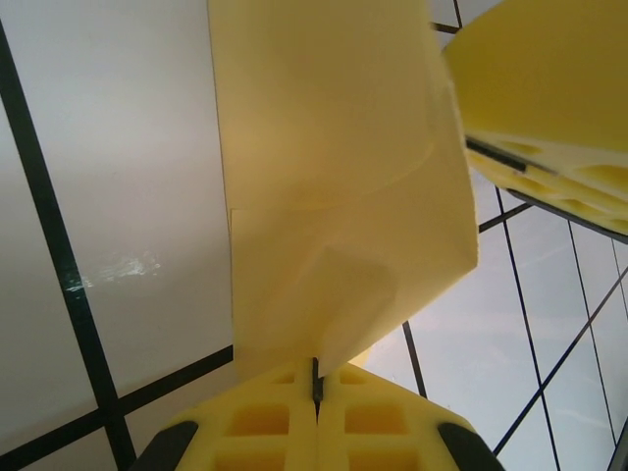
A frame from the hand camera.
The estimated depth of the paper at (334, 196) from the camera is 13 centimetres.
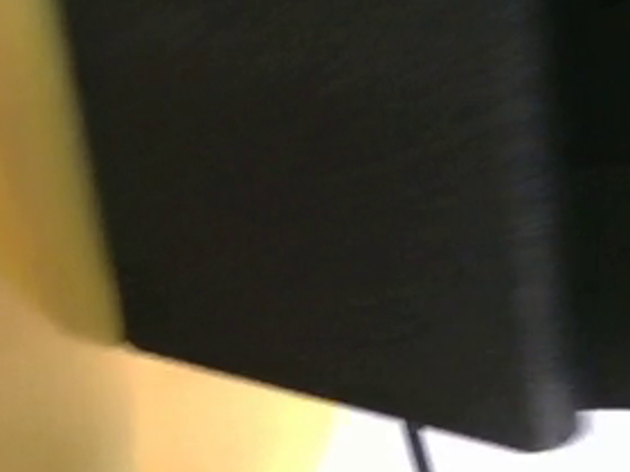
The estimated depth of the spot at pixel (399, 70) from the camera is 6 centimetres.
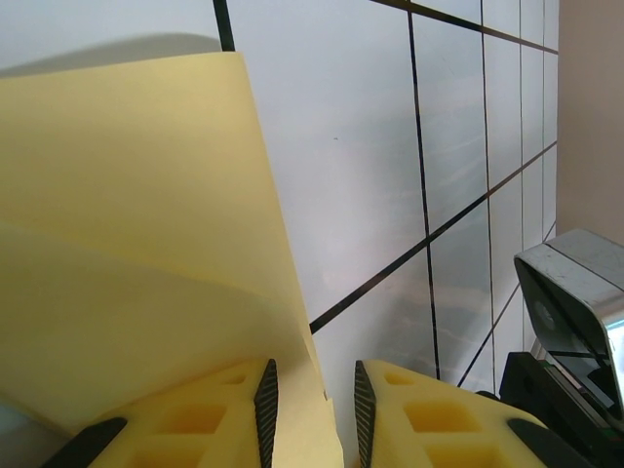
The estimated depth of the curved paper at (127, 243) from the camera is 7 centimetres.
